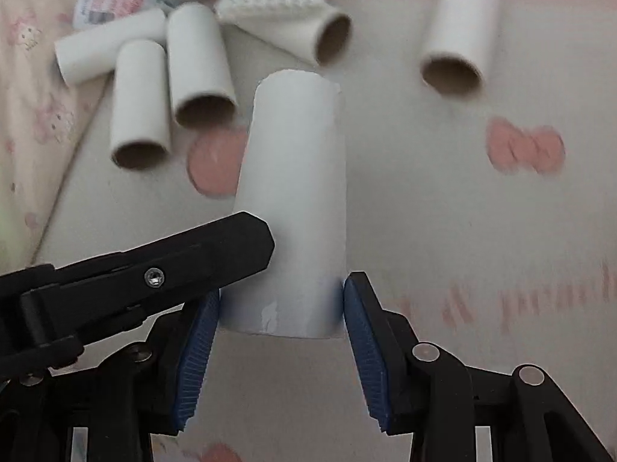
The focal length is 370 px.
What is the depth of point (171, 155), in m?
0.252
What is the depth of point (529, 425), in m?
0.049
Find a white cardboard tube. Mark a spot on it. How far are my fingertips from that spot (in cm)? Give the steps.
Where the fingertips would meet: at (276, 287), depth ≈ 12.9 cm
White cardboard tube: at (293, 165), depth ≈ 13.0 cm
Forward = object depth − fingertip depth = 13.0 − 12.9 = 0.1 cm
Right of the fingertips ≈ 0.6 cm
Down from the fingertips ≈ -4.3 cm
Total distance = √(forward² + right² + down²) = √(0.1² + 0.6² + (-4.3)²) = 4.3 cm
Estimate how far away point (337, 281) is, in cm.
11.6
